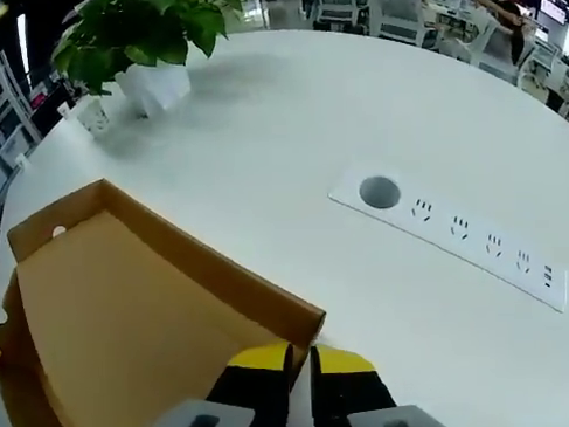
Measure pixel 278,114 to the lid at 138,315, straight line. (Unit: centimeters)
30.5

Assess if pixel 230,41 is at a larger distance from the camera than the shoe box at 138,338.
Yes.

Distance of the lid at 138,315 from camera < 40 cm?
Yes.

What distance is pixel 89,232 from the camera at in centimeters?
23.5

